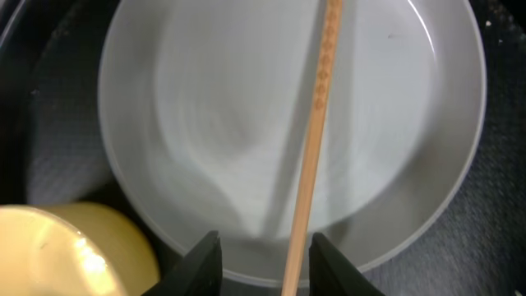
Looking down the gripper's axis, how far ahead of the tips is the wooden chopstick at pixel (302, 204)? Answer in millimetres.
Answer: The wooden chopstick at pixel (302, 204): 40 mm.
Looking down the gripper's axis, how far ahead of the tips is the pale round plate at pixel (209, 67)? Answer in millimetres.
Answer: The pale round plate at pixel (209, 67): 88 mm.
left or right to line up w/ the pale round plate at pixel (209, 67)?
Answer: Left, I think.
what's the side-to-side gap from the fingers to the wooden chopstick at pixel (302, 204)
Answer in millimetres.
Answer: 21 mm to the right, more or less.
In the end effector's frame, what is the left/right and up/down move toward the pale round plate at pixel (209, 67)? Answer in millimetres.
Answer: It's 30 mm to the left and 49 mm up.
